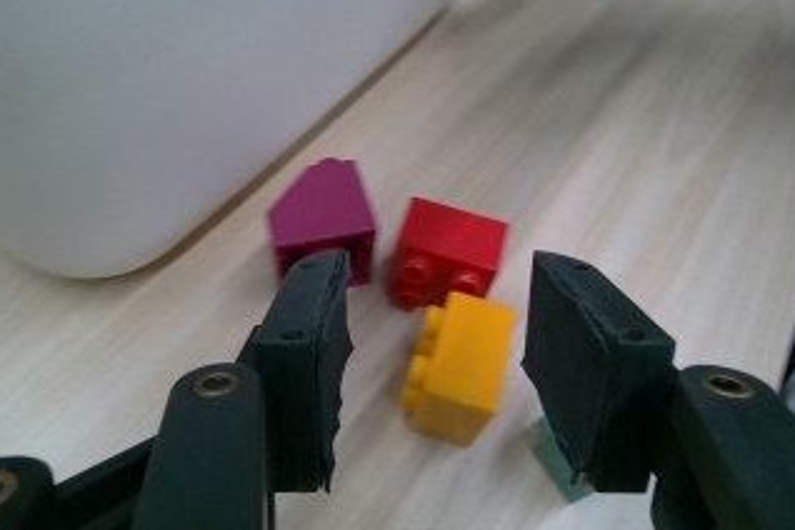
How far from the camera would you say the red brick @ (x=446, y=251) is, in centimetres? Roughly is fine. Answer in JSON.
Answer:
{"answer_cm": 16}
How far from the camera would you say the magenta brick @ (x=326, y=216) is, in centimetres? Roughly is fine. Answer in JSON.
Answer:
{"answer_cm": 16}
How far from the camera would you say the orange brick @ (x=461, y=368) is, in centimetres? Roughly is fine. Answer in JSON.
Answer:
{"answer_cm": 14}
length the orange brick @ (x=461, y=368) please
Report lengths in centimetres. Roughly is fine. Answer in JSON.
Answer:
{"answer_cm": 4}
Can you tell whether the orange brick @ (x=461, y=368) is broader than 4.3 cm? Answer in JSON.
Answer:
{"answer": false}
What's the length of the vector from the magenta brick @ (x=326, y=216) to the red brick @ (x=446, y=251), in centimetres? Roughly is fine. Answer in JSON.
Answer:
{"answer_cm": 4}
